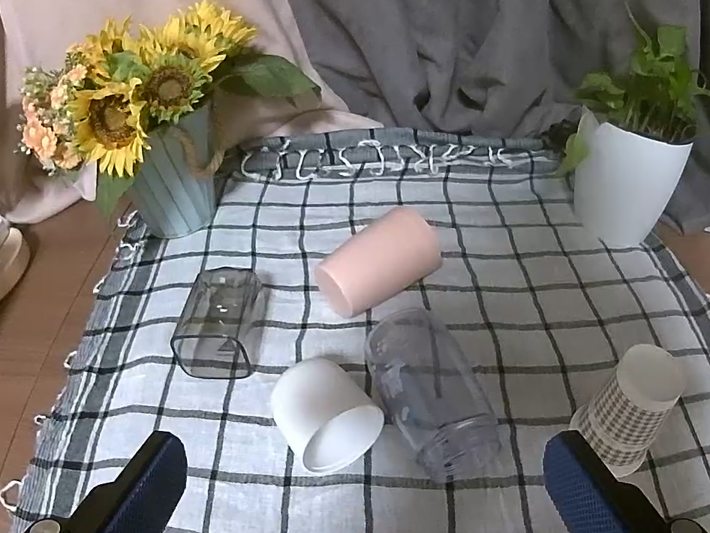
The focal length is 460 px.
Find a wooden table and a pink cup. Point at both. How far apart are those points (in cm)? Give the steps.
Wooden table: pixel (18, 368), depth ~ 41.1 cm
Pink cup: pixel (378, 262), depth ~ 42.0 cm
Offset across the image ~ 42.0 cm
Depth offset = 42.0 - 41.1 = 0.9 cm
Distance = sqrt(offset across the image**2 + depth offset**2) = sqrt(42.0**2 + 0.9**2) = 42.0 cm
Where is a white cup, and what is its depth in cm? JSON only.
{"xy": [323, 414], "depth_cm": 30.0}
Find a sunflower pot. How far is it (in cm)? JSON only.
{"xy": [172, 188], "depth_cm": 49.4}
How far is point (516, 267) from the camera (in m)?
0.49
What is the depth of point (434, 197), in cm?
58.4
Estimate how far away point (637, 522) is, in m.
0.07
